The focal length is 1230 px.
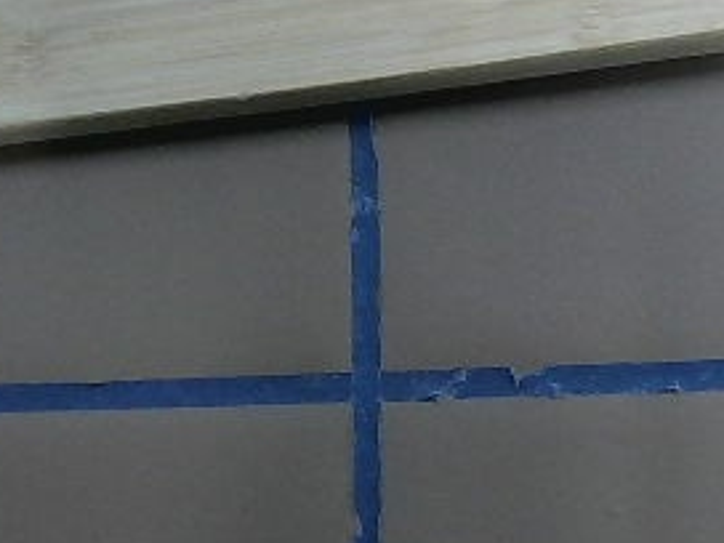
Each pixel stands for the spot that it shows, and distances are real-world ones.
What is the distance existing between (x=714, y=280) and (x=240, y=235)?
0.523ft

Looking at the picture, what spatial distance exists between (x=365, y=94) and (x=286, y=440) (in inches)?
4.63

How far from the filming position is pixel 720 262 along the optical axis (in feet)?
1.248

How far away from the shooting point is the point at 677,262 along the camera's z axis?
15.12 inches

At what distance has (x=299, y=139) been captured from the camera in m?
0.427

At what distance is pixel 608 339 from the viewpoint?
1.267ft

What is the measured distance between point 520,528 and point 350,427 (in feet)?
0.212

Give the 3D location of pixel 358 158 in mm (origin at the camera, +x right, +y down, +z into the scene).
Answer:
(-1, -38, 419)

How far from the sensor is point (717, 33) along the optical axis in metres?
0.379

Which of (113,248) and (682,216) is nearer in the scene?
(682,216)

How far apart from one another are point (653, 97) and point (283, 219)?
5.14 inches

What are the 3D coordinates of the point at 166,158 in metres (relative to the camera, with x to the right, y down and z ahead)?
(-0.067, -0.039, 0.439)

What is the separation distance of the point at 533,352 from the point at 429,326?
3.5 cm

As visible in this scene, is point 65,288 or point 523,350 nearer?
point 523,350

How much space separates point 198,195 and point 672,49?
16.8 cm

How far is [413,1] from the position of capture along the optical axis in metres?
0.408

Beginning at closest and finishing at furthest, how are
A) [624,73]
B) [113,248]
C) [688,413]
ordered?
[688,413], [624,73], [113,248]

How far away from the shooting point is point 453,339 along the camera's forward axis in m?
0.400

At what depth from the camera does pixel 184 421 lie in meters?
0.420

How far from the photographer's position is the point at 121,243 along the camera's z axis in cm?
43.7

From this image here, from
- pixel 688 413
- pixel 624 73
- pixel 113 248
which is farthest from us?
pixel 113 248

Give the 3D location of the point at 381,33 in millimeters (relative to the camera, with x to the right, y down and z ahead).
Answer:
(7, -79, 409)

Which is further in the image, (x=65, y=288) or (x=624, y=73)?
(x=65, y=288)
